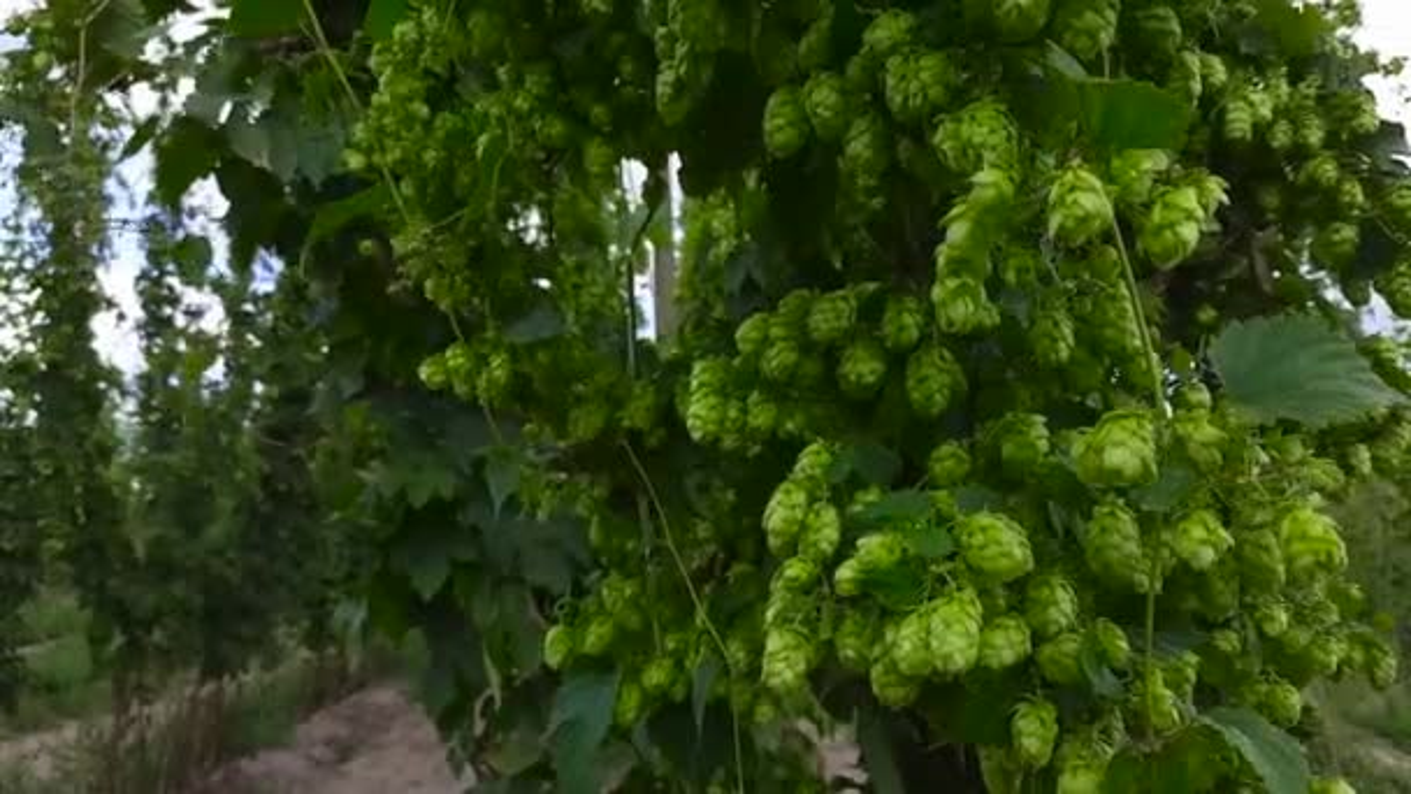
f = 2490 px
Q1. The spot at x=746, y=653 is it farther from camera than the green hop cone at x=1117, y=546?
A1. yep

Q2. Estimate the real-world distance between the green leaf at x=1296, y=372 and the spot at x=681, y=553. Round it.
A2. Just about 0.4 m.

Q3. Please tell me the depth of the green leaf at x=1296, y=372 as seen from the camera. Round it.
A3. That's 1.1 m.

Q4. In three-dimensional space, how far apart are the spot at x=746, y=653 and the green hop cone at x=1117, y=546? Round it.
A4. About 0.3 m, straight-line.

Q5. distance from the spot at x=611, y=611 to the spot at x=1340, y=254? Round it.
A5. The distance is about 0.4 m.

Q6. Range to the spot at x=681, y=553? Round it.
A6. Roughly 1.4 m from the viewpoint.

